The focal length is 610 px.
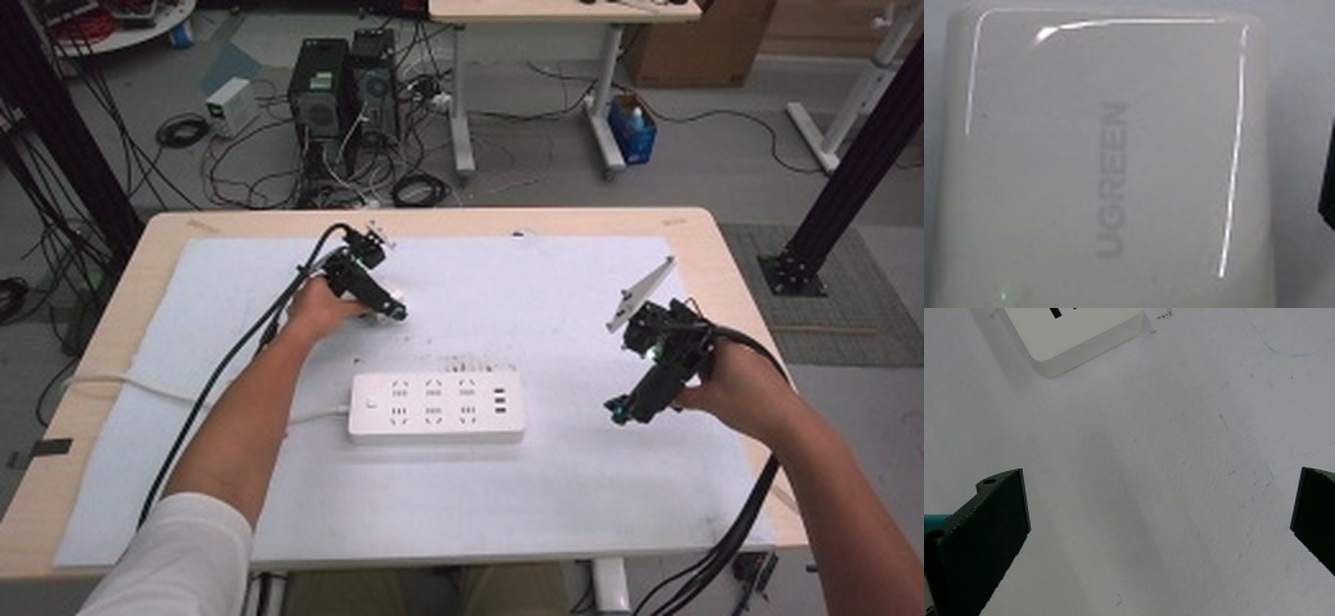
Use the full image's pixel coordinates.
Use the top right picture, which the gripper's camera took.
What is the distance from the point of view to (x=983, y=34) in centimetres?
7.9

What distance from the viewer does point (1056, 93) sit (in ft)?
0.260

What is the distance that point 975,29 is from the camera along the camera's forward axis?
7.9 centimetres

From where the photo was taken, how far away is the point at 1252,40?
8.4 cm

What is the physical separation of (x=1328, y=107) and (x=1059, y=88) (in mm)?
58

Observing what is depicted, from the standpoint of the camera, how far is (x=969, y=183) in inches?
3.01

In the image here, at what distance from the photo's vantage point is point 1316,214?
0.371 feet

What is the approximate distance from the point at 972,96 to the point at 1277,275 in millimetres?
63

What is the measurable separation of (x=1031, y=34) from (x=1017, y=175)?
0.061 feet

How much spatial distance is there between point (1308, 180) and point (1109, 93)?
4.9 centimetres

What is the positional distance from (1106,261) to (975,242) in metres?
0.017

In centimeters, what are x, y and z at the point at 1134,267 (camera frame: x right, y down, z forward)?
(0.0, 1.4, 7.9)

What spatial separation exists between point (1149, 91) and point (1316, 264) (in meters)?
0.051

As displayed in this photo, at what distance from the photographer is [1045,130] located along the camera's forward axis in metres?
0.079

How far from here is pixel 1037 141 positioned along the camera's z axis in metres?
0.078

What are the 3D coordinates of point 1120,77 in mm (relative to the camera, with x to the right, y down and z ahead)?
(-1, -10, 81)

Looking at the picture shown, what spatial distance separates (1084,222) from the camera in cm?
7.8

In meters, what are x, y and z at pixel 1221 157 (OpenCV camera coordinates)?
(0.012, 0.000, 0.082)
